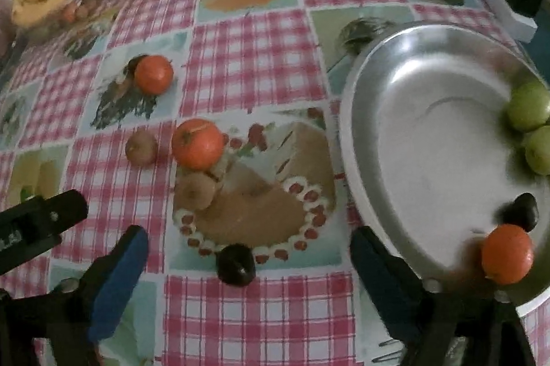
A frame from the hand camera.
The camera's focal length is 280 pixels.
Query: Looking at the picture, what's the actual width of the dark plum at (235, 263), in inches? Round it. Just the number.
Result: 1
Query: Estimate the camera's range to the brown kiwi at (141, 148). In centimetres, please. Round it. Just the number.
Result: 20
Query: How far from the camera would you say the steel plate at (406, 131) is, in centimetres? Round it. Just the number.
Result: 18
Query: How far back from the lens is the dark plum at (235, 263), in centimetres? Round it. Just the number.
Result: 15
